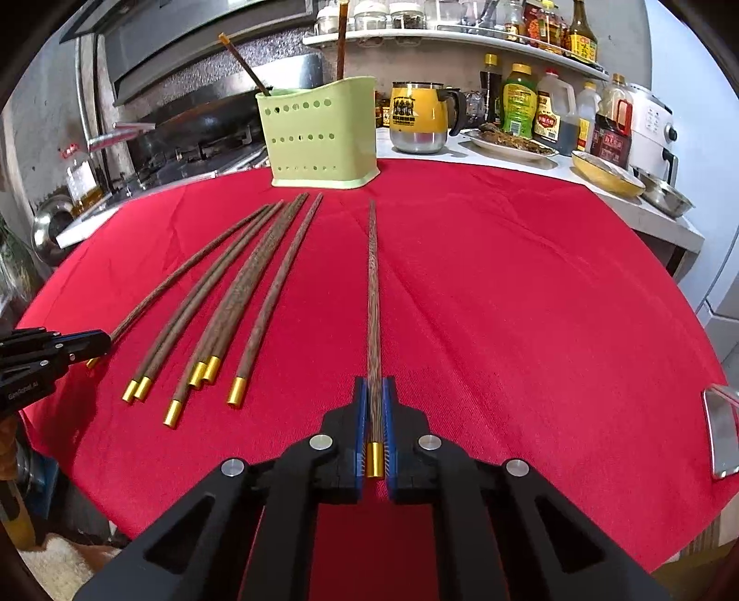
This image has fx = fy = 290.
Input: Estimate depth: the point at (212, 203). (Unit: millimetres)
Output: 332mm
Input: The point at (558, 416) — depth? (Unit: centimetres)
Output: 11.5cm
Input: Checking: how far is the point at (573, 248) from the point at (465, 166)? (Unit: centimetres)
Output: 22.8cm
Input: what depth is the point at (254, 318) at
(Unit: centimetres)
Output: 17.2cm
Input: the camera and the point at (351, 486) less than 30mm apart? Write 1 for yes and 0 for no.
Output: 0
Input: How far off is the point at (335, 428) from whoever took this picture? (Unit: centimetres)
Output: 8.1cm
